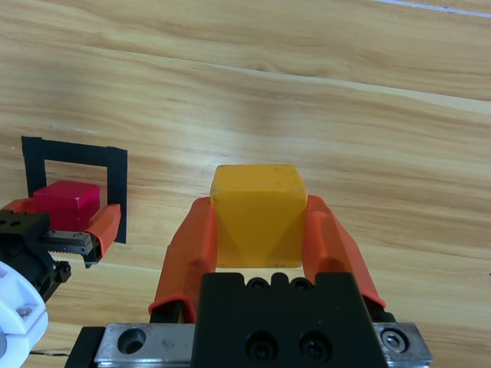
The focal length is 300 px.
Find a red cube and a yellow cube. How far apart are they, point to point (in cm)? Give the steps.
Red cube: pixel (70, 202), depth: about 26.2 cm
Yellow cube: pixel (258, 199), depth: about 12.7 cm
Gap in the image plane: about 15.8 cm
Depth gap = 26.2 - 12.7 = 13.5 cm
Straight-line distance = sqrt(gap in the image plane^2 + depth gap^2) = sqrt(15.8^2 + 13.5^2) = 20.8 cm
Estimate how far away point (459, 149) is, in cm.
28.2
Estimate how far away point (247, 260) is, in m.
0.14
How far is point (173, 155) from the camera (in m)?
0.29
